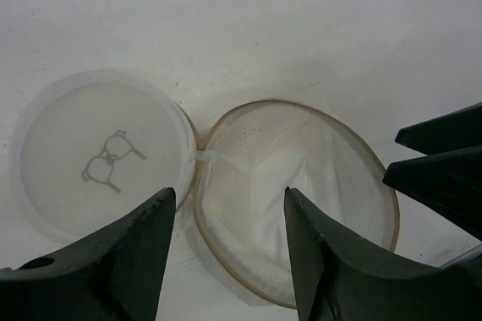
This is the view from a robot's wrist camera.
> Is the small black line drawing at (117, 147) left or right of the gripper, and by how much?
0.121 m to the left
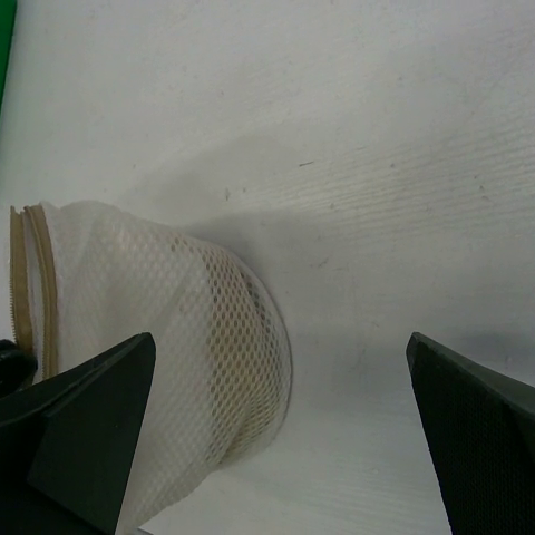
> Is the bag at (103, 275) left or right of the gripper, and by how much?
0.077 m to the left
